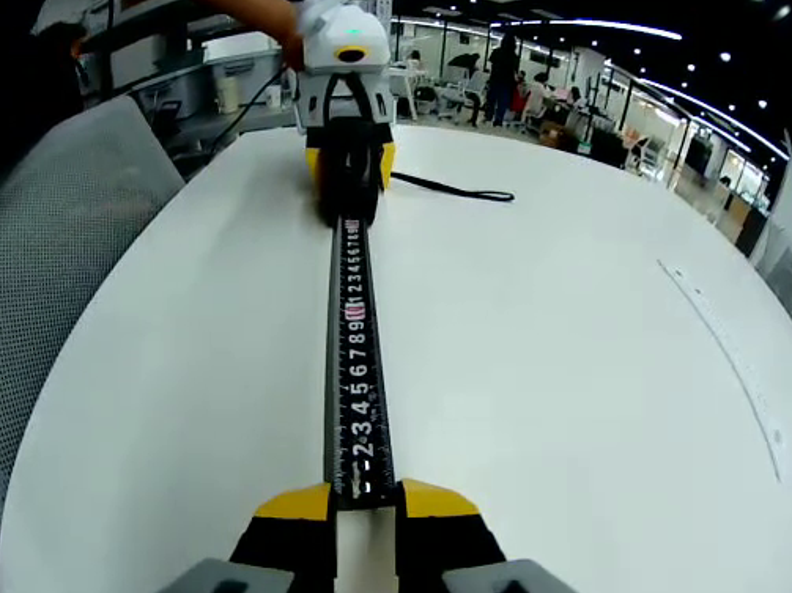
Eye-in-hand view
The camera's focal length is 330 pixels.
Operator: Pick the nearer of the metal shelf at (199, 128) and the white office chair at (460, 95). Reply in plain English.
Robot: It's the metal shelf.
